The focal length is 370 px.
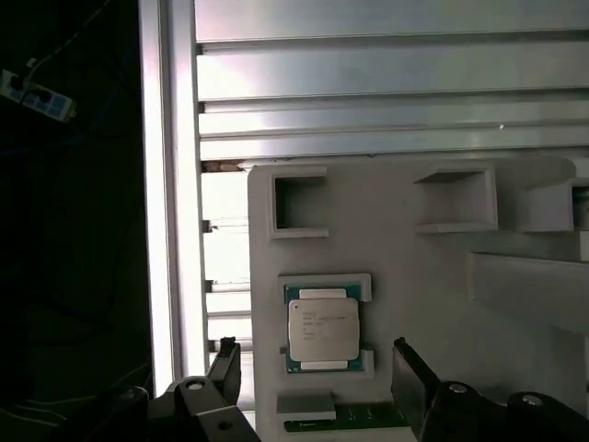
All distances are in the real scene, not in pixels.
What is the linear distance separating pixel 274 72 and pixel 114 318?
3.337ft

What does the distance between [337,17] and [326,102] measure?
0.192 feet

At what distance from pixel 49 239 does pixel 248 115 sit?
1053 millimetres

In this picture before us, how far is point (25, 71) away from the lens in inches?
41.32

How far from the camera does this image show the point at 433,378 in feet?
0.365

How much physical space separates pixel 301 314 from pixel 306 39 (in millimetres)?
182

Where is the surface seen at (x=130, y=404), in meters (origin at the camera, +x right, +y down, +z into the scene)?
(-0.041, 0.045, 0.092)

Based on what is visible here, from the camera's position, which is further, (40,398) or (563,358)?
(40,398)

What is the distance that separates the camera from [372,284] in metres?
0.236

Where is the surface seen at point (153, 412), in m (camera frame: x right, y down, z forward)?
(-0.038, 0.050, 0.097)

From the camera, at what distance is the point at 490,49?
0.245 metres

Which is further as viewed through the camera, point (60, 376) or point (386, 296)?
point (60, 376)

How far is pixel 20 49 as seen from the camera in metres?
1.049

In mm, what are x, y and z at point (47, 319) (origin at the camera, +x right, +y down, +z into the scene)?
(-713, 265, 1048)

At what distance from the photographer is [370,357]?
224mm

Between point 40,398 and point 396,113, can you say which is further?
point 40,398

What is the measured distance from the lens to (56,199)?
1.046 metres

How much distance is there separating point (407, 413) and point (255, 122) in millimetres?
193

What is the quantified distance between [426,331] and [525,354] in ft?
0.223

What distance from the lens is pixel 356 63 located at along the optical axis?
0.245m

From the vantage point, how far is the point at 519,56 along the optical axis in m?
0.245
